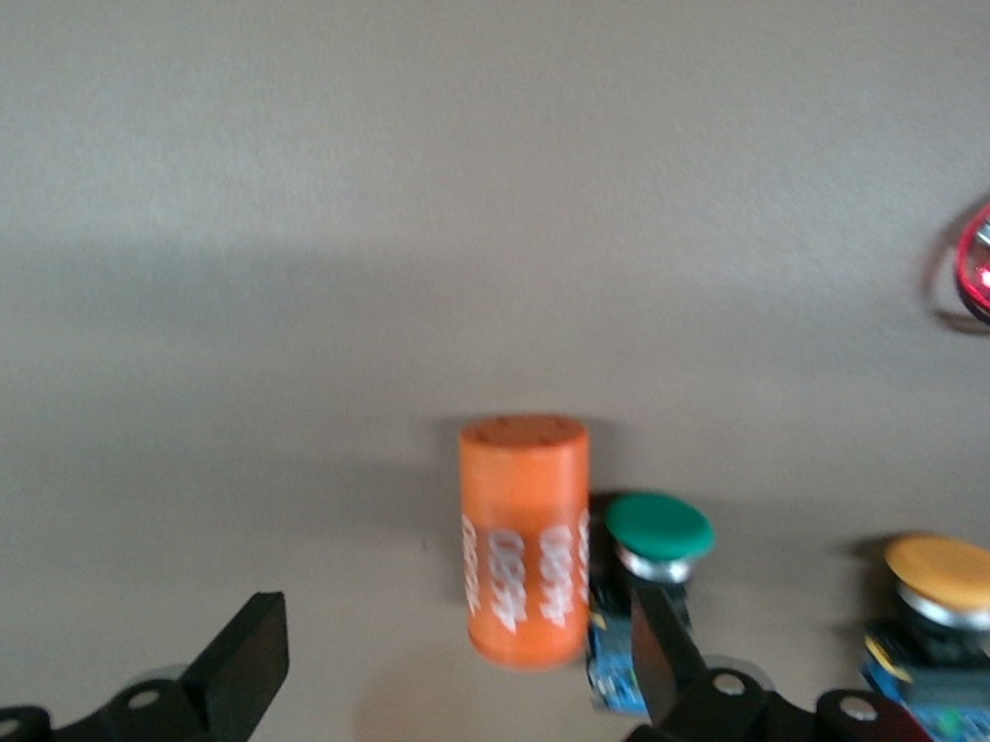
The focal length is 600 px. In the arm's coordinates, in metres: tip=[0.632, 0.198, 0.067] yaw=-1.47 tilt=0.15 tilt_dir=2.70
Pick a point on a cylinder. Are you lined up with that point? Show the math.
Cylinder: at (526, 541)
Spot straight below the gripper: (477, 537)
Gap right in the picture ≈ 0.016 m
Gap up in the picture ≈ 0.000 m
Picture right, in the arm's axes = (cos(yaw), sin(yaw)) = (cos(-1.47), sin(-1.47)) = (0.101, -0.995)
Picture up, in the arm's axes = (-sin(yaw), cos(yaw)) = (0.995, 0.101)
Move = gap right × picture right + gap up × picture up = 0.016 × (0.101, -0.995) + 0.000 × (0.995, 0.101) = (0.002, -0.016) m
Target = tip + move = (0.632, 0.198) + (0.002, -0.016) = (0.634, 0.182) m
Distance to move = √(0.002² + (-0.016)²) = 0.016 m
Lined up (within 0.02 m)? 0.016 < 0.02, so yes
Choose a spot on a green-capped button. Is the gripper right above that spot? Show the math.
Green-capped button: at (656, 529)
Spot straight below the gripper: (477, 537)
Gap right in the picture ≈ 0.062 m
Gap up in the picture ≈ -0.004 m
Picture right, in the arm's axes = (cos(yaw), sin(yaw)) = (cos(-1.47), sin(-1.47)) = (0.101, -0.995)
Picture up, in the arm's axes = (-sin(yaw), cos(yaw)) = (0.995, 0.101)
Move = gap right × picture right + gap up × picture up = 0.062 × (0.101, -0.995) + (-0.004) × (0.995, 0.101) = (0.002, -0.062) m
Target = tip + move = (0.632, 0.198) + (0.002, -0.062) = (0.634, 0.136) m
Distance to move = √(0.002² + (-0.062)²) = 0.062 m
Lined up (within 0.02 m)? 0.062 ≥ 0.02, so no
